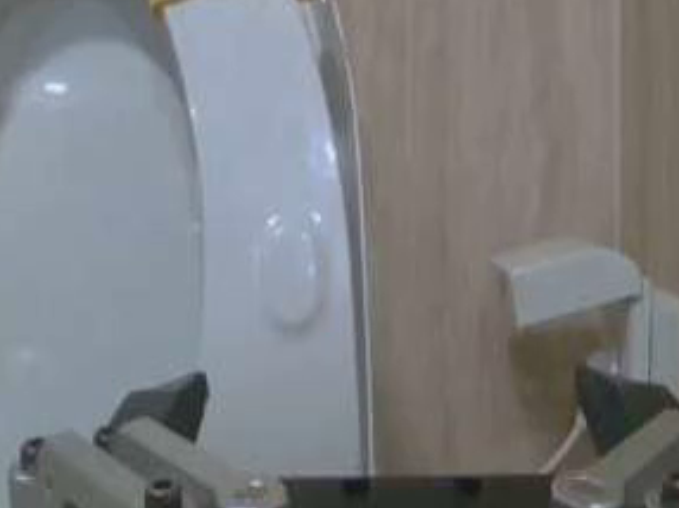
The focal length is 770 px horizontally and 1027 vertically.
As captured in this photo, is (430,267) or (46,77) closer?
(46,77)

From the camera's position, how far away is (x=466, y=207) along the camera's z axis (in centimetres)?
74.6

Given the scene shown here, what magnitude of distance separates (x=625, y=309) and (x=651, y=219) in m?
0.108

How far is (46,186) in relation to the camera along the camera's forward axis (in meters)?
0.495

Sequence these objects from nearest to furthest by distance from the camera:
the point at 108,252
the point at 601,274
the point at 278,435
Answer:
1. the point at 278,435
2. the point at 108,252
3. the point at 601,274

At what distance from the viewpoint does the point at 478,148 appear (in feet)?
2.446

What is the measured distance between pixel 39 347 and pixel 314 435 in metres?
0.196

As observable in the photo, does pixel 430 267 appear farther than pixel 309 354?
Yes

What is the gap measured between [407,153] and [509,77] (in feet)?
0.383

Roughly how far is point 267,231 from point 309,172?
0.112 feet

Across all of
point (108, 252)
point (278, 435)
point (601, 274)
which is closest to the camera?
point (278, 435)

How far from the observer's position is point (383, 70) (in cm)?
74.8

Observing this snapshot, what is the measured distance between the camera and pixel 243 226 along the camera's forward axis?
0.416m

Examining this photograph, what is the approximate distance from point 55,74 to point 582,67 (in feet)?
1.628

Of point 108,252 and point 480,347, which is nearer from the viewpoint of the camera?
point 108,252

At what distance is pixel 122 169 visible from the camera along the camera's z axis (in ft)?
1.632

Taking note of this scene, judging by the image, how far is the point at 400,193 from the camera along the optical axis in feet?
2.452

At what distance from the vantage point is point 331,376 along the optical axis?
40.3 centimetres

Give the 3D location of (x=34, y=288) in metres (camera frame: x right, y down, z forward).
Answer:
(-0.191, 0.015, 0.490)

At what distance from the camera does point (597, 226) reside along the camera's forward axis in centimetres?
74.2

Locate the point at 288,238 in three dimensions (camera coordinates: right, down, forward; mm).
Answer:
(-27, -7, 412)

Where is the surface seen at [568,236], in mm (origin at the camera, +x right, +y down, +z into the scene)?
(224, -15, 742)
